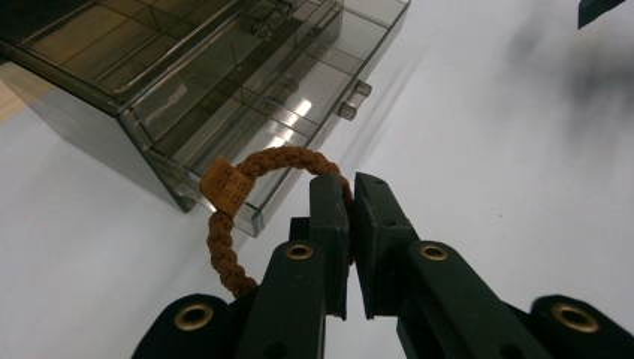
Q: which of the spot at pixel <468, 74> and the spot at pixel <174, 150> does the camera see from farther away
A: the spot at pixel <468, 74>
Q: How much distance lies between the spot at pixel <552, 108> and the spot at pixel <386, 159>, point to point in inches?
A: ~6.8 in
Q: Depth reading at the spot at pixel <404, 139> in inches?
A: ~10.8 in
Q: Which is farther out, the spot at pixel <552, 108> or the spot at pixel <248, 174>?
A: the spot at pixel <552, 108>
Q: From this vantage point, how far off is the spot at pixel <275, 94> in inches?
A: ~10.5 in
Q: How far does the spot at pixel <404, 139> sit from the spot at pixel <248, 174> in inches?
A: ~8.0 in
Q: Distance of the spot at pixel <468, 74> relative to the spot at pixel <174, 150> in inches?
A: ~11.0 in
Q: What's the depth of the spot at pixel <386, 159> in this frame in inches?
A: ~10.4 in
